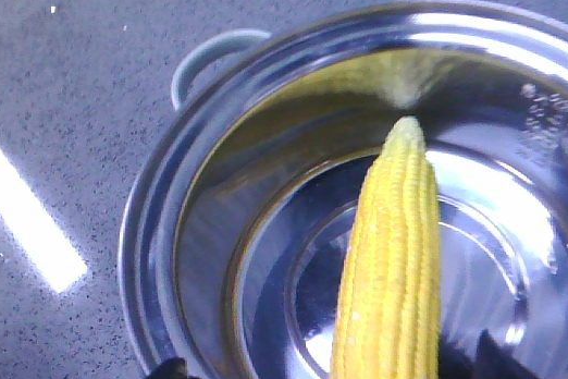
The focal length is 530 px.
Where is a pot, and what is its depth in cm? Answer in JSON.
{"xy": [196, 161], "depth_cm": 25.8}
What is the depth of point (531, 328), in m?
0.271
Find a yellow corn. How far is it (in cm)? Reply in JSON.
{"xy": [393, 293], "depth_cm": 23.4}
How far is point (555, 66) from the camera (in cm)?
24.8
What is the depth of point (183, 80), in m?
0.290
